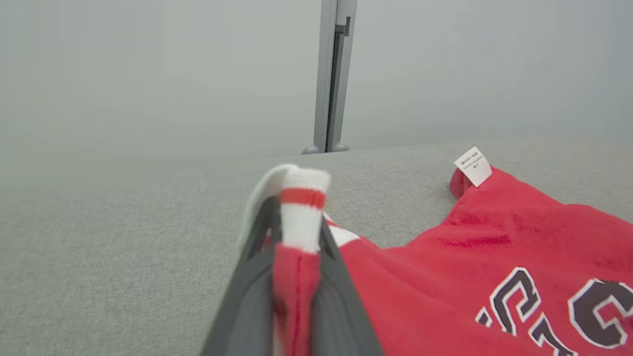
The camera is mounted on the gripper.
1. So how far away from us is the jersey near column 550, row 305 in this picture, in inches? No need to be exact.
9 in
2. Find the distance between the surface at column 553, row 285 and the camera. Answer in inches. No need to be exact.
9 in
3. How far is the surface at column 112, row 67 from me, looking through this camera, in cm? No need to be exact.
57 cm
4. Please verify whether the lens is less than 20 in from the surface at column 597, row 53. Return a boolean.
false
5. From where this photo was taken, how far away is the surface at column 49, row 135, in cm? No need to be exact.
59 cm
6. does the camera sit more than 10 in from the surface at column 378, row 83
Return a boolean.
true
